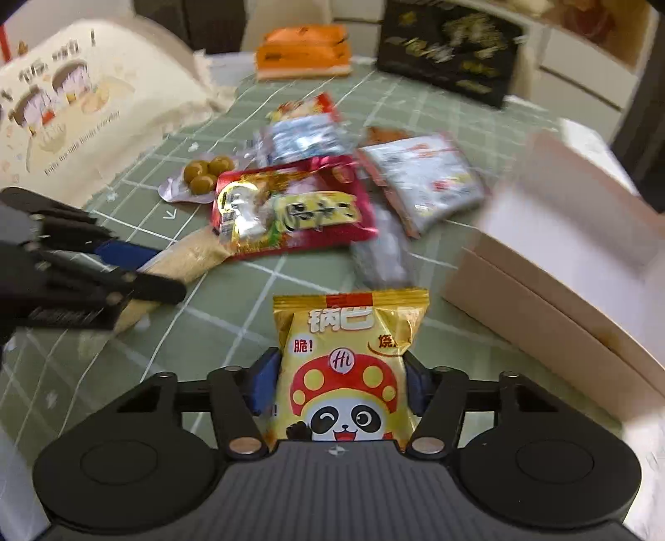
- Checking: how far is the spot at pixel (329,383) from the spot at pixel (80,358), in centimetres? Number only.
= 21.2
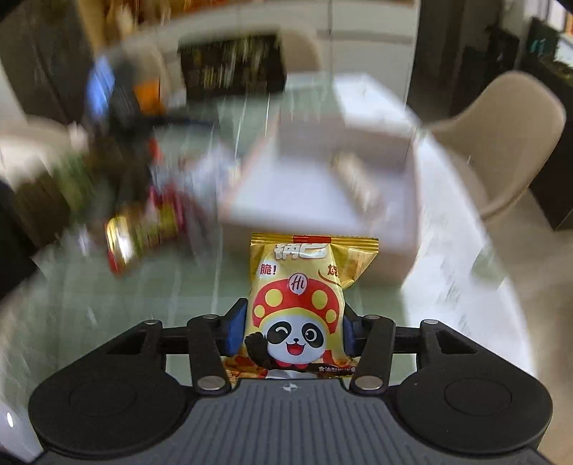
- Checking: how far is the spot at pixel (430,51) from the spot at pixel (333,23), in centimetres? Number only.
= 220.2
